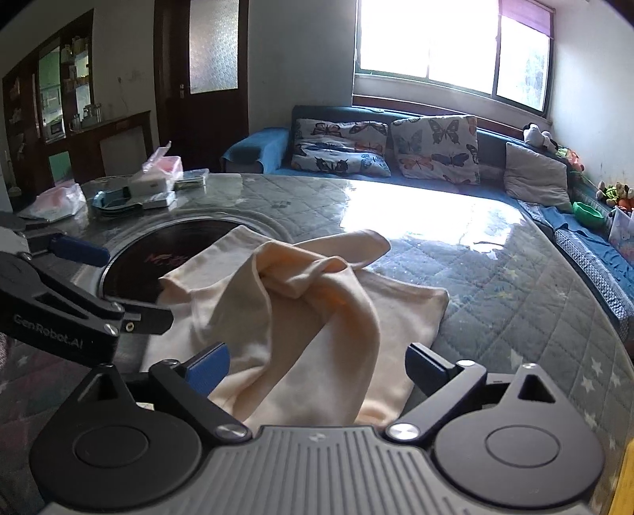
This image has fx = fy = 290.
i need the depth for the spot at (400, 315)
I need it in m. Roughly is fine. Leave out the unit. 0.3
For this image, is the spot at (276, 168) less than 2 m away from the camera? yes
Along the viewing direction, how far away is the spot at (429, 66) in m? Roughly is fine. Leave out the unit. 2.1
